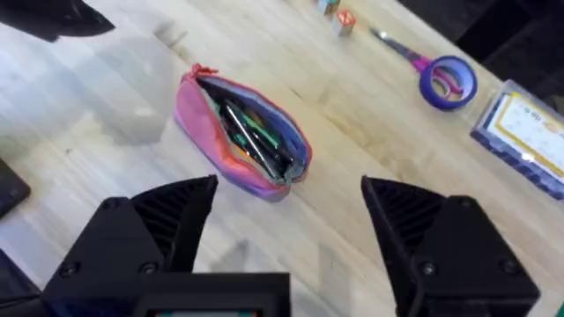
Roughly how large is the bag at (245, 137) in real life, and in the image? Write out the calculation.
Physical size ≈ 21.5 cm
Endpoints: (179, 89), (300, 177)
Size in pixels = √((300 − 179)² + (177 − 89)²) = 150 px
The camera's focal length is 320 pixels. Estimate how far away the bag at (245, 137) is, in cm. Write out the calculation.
Depth = focal length × physical size ÷ size in pixels = 320 × 21.5 ÷ 150 = 45.9 cm
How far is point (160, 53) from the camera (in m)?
0.538
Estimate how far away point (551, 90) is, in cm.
181.0
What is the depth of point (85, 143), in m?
0.472
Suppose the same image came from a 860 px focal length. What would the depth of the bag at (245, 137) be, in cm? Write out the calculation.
Depth = focal length × physical size ÷ size in pixels = 860 × 21.5 ÷ 150 = 123.3 cm
